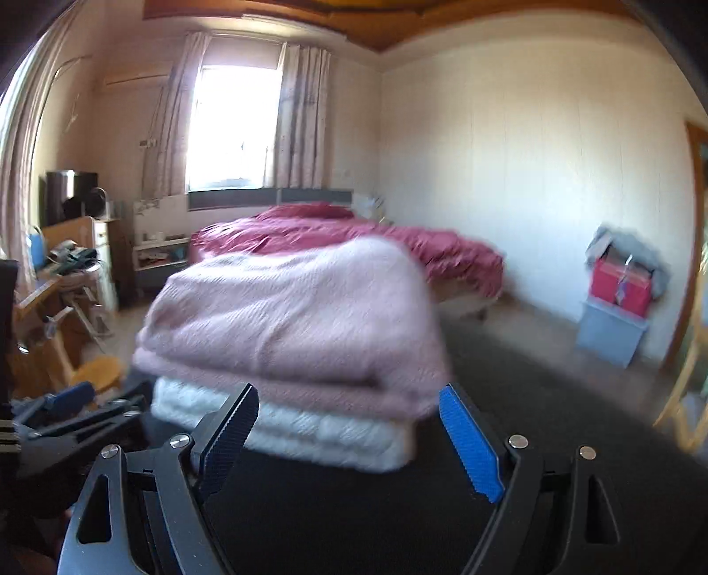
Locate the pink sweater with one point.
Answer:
(288, 319)

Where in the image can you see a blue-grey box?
(610, 335)

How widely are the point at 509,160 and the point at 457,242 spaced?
56.96 inches

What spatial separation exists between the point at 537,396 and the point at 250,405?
27.2cm

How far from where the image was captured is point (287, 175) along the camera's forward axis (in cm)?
251.4

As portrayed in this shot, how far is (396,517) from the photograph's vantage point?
12.6 cm

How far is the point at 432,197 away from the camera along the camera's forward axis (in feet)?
9.050

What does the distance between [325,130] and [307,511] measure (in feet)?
10.939

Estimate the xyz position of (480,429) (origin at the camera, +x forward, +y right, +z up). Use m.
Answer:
(0.076, 0.043, -0.039)

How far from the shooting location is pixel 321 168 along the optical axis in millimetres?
2688

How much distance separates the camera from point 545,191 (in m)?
1.751

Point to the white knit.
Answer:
(309,434)

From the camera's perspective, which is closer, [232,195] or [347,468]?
[347,468]

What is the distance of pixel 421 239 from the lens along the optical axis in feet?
4.263

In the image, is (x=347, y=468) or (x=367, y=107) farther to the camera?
(x=367, y=107)

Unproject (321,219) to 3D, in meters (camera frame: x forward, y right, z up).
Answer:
(2.348, -0.247, 0.820)

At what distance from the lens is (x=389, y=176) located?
123.91 inches

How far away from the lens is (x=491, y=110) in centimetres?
188.8

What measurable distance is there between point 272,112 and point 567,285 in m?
3.232
